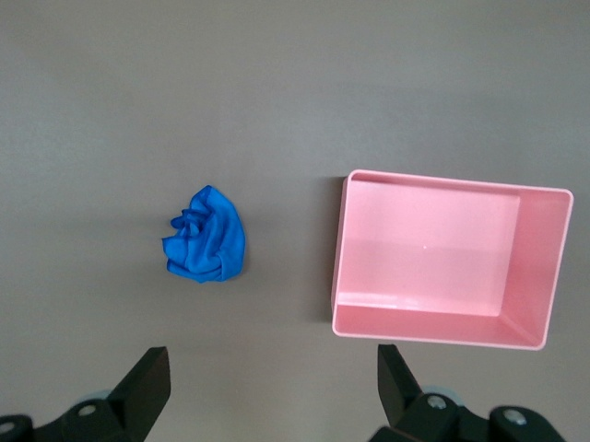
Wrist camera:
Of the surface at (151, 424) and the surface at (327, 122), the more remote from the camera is the surface at (327, 122).
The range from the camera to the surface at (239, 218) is 24 inches.
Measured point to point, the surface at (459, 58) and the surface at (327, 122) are 9 inches apart.
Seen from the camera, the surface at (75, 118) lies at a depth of 22 inches.
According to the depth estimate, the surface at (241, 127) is 23 inches from the camera.
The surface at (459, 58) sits 22 inches from the camera.
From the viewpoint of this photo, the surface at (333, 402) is 26 inches away.
